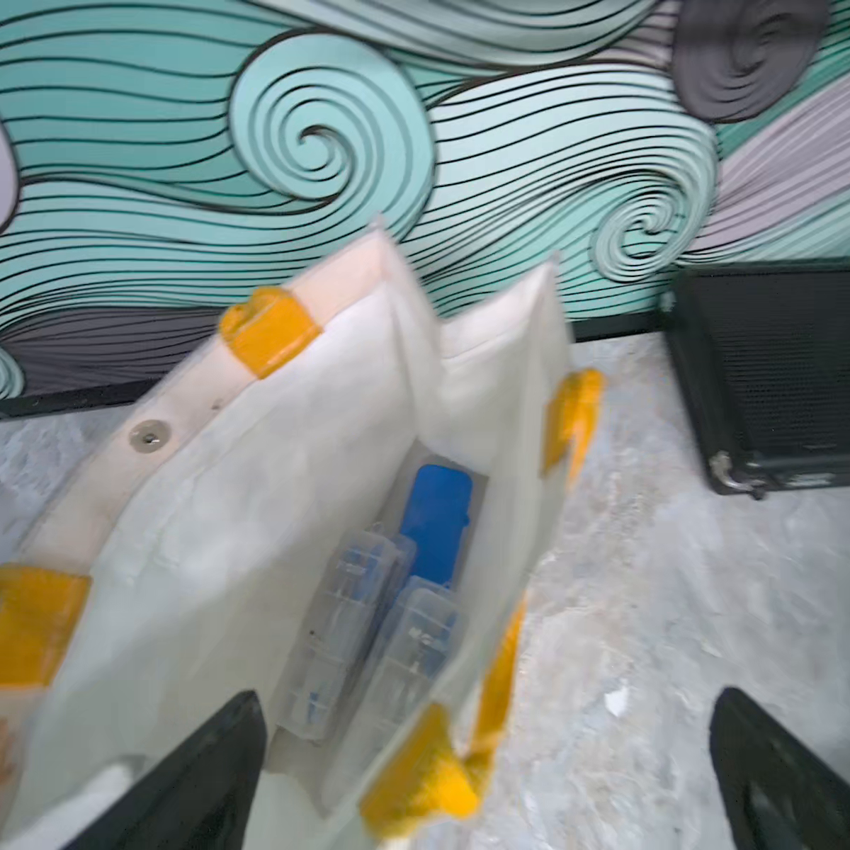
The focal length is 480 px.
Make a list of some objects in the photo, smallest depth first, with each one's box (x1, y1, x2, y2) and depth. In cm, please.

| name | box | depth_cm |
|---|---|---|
| clear plastic case | [321, 577, 463, 807] | 27.4 |
| clear plastic case | [274, 531, 414, 741] | 29.2 |

